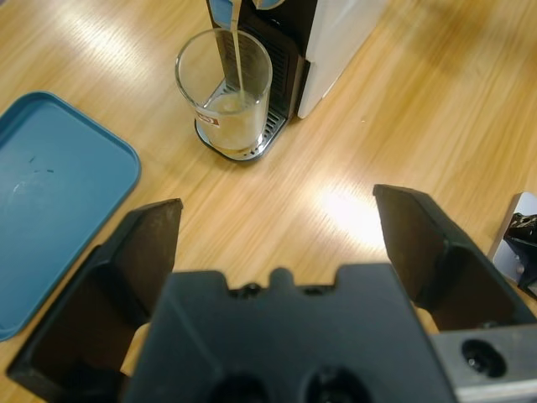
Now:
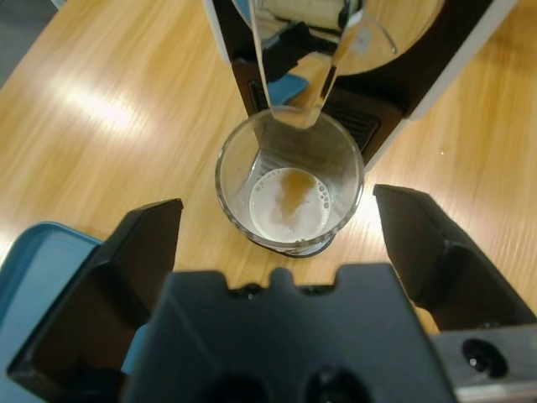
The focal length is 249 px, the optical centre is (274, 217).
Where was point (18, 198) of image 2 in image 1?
[24, 71]
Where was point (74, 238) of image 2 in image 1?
[64, 110]
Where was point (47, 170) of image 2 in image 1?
[53, 54]
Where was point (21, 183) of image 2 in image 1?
[29, 60]
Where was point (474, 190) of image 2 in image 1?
[375, 151]
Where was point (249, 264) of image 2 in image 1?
[199, 162]
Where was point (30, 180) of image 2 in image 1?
[38, 59]
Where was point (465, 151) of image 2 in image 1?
[378, 123]
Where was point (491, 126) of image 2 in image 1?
[404, 110]
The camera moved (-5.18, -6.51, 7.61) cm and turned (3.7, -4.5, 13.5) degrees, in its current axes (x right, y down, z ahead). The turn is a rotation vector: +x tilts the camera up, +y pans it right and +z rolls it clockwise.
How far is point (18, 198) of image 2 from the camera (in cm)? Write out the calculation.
Match in image 1: (24, 71)
Lens distortion: too large to triangulate
Depth by eye ≈ 24.0 cm
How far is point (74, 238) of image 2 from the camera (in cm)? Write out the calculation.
Match in image 1: (64, 110)
Lens distortion: small
With the camera's turn undone = (64, 110) rotated by (-3.7, 4.5, -13.5) degrees = (83, 179)
Disparity in y = 179 - 238 = -59 px
Pixels from centre = 179 - 217 = -38 px
Depth = (focal length · move down - pixels from centre · move ahead) / disparity = (249 · (-6.51) - (-38) · 7.61) / (-59) = (-1620.99 - (-289.18)) / (-59) = -1331.81 / (-59) = 22.6 cm
